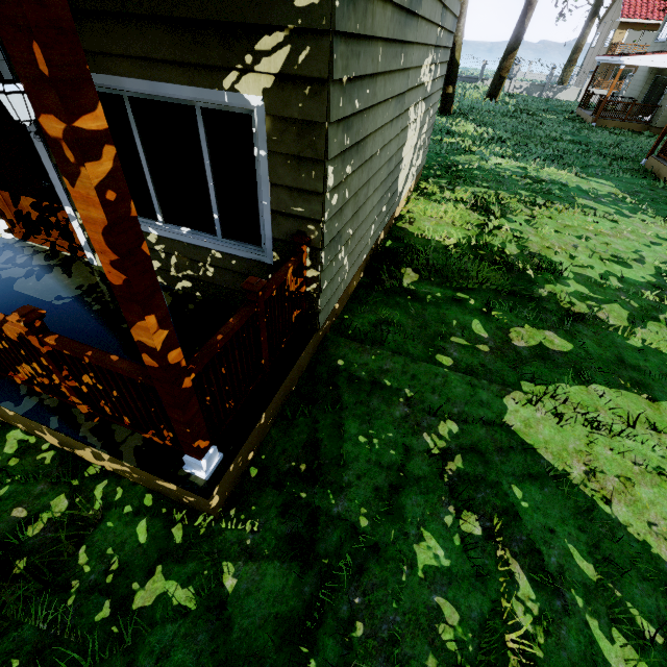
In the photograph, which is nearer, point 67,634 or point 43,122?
point 43,122

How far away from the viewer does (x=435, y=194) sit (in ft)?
28.3

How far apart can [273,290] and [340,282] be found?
1.51 meters

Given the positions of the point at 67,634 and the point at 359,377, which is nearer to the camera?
the point at 67,634

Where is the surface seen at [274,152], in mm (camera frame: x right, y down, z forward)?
(-477, -1466, 2703)

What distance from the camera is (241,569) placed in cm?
236

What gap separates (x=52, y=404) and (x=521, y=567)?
3.94 meters

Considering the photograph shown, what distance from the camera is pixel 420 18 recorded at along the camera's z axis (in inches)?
165

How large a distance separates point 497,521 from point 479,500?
18cm

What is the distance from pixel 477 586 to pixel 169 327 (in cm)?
269

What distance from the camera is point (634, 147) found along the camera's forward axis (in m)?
15.1

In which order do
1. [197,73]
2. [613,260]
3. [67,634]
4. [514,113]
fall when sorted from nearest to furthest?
[67,634], [197,73], [613,260], [514,113]

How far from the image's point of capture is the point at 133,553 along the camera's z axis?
2.40 meters

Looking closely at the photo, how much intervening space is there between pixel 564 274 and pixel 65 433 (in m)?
7.25

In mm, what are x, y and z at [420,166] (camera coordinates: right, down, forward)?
(2271, -4365, 8703)

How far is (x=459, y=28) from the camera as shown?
16.6m

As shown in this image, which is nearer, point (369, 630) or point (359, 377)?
point (369, 630)

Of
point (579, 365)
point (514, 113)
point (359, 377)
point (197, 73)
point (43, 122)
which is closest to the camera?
point (43, 122)

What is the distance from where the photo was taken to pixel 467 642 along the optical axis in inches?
84.7

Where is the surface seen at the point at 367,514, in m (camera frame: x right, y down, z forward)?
(0.27, 1.46, 2.68)

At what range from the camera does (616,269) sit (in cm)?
620

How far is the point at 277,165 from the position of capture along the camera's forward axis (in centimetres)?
275

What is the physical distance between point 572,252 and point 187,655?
26.5 ft
